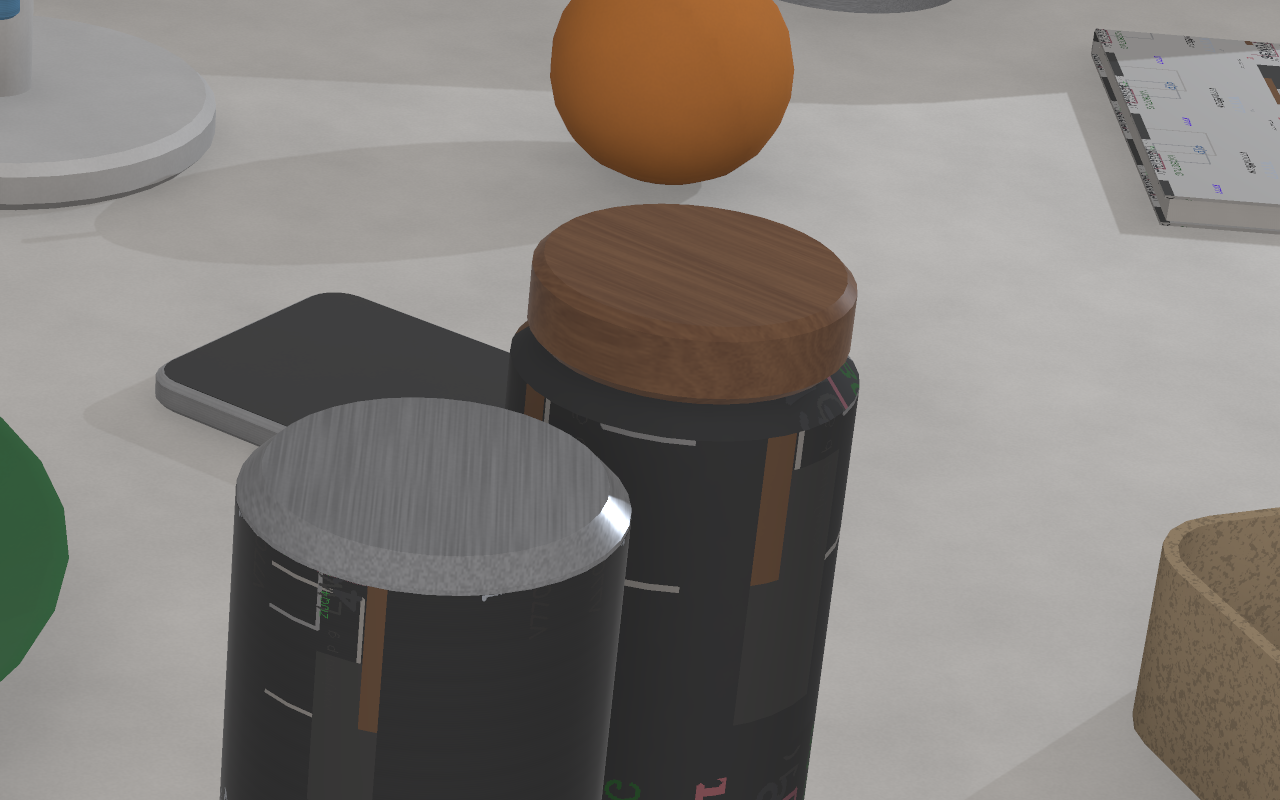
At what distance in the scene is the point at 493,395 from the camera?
883 millimetres

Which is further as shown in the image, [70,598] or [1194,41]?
[1194,41]

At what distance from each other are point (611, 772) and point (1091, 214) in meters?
0.445

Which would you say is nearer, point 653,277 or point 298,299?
point 653,277

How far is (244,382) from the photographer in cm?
87.6

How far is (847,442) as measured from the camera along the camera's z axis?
25.36 inches

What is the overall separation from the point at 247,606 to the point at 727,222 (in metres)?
0.130

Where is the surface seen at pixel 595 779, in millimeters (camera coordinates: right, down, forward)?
(-8, 64, 602)

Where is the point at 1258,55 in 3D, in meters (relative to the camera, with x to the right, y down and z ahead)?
(0.204, -0.114, 1.171)

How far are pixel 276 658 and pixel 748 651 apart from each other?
103 mm

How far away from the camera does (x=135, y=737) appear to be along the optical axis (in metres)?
0.737

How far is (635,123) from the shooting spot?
1009mm

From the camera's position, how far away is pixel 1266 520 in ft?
2.573

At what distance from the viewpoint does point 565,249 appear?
25.21 inches

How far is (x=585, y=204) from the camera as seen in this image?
3.358 ft

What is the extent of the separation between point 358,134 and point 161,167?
0.077 m

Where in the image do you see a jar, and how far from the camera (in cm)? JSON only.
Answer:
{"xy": [707, 473], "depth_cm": 62.3}

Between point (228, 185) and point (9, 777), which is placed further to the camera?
point (228, 185)
